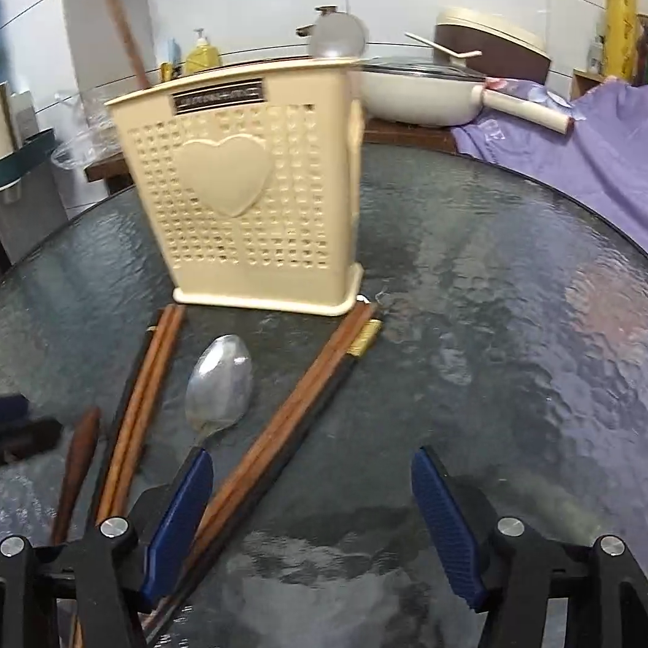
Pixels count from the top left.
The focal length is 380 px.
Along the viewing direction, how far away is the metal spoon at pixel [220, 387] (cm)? 18.8 cm
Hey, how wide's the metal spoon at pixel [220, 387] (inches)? 1.4 in
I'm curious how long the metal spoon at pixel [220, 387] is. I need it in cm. 5.4 cm
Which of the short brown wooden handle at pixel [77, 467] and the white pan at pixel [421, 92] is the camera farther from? The white pan
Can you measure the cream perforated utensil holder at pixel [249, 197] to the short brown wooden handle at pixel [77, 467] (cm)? 17.5 cm
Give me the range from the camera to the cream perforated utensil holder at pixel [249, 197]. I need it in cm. 19.3 cm
